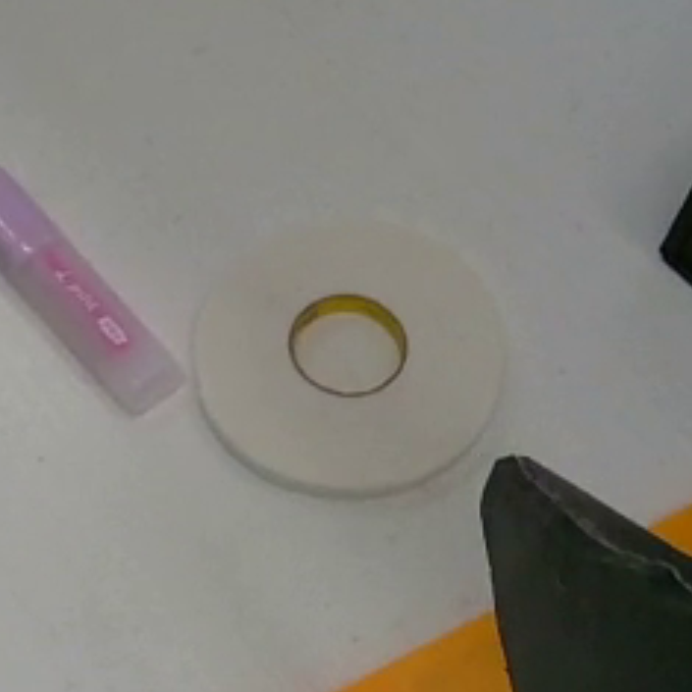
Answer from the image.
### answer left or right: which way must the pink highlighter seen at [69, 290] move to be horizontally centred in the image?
right

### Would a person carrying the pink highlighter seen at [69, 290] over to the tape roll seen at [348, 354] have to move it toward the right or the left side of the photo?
right

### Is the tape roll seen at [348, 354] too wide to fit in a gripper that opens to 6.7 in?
no

